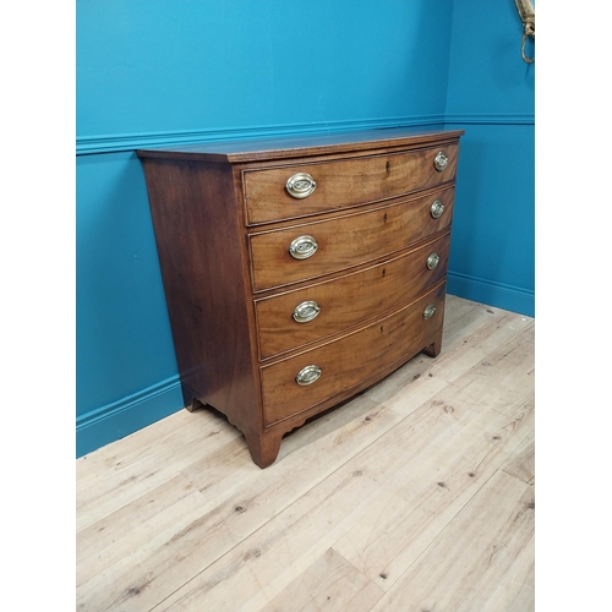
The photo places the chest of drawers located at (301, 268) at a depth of 6 feet.
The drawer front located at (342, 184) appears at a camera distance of 6 feet.
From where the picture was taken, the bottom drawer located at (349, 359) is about 7 feet away.
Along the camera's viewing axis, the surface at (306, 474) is 7 feet out.
